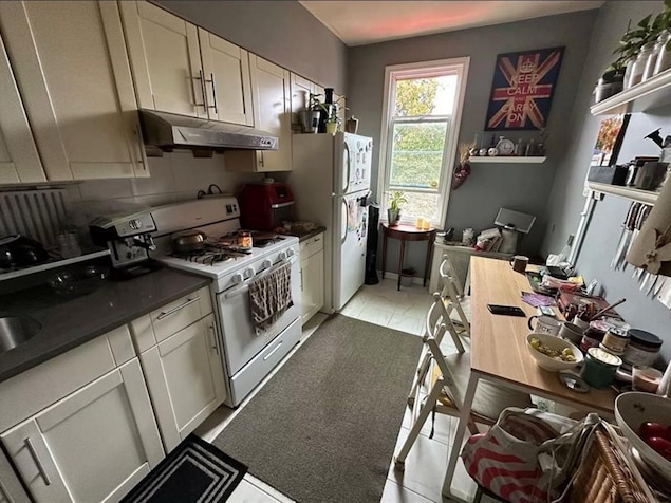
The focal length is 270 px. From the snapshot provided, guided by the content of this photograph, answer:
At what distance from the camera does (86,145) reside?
107 cm

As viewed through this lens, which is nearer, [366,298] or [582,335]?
[582,335]

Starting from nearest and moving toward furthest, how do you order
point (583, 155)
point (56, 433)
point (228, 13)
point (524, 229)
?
point (56, 433) → point (228, 13) → point (583, 155) → point (524, 229)

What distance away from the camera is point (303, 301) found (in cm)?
224

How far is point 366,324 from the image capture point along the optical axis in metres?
2.42

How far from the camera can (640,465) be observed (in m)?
0.60

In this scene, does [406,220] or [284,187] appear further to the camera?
[406,220]

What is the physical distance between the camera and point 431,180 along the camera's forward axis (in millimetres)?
2906

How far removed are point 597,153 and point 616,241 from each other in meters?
0.67

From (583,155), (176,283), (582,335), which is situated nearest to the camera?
(582,335)

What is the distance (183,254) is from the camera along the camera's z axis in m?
1.59

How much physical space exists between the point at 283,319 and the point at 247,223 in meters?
0.82

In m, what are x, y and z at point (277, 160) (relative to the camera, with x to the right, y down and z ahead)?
(-0.45, -0.71, 2.10)

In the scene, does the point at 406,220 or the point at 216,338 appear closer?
the point at 216,338

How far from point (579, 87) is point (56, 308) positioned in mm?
3591

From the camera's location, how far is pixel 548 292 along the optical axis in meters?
1.50

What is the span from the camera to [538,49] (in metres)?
2.22

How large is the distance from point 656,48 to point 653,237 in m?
0.78

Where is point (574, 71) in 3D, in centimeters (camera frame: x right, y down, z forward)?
(193, -146, 218)

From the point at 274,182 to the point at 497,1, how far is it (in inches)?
78.4

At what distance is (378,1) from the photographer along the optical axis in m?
1.51

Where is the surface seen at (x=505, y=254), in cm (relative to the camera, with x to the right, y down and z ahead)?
(156, 2, 247)

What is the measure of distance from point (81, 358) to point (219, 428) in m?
0.87
